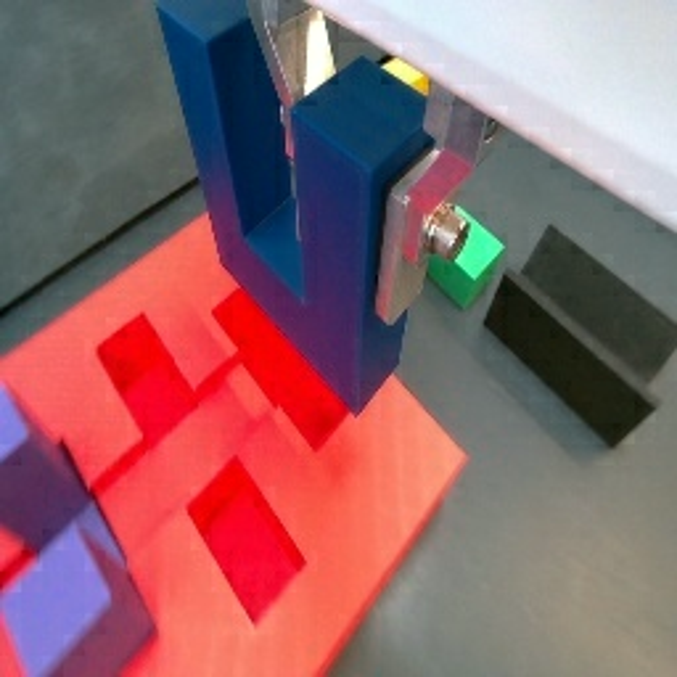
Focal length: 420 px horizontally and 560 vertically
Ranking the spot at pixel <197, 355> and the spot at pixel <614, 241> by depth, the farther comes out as the spot at pixel <614, 241>.
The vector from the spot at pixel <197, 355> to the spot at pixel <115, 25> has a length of 10 in.
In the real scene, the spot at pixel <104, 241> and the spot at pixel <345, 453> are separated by 11 in, point to point.
